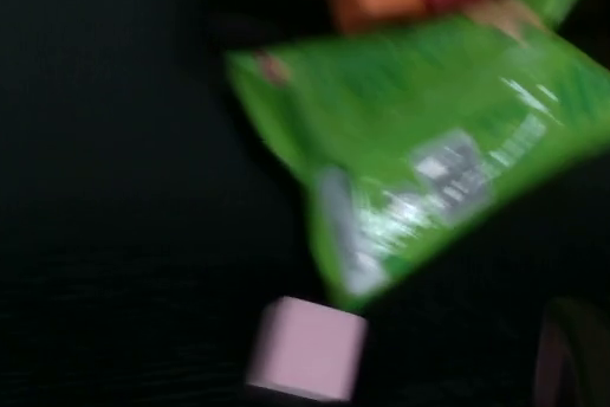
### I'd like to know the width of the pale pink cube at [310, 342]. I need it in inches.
1.9 in

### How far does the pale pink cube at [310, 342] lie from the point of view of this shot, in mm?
316 mm

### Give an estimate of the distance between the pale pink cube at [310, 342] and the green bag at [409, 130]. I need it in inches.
4.2 in

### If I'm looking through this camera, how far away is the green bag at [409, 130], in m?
0.337 m

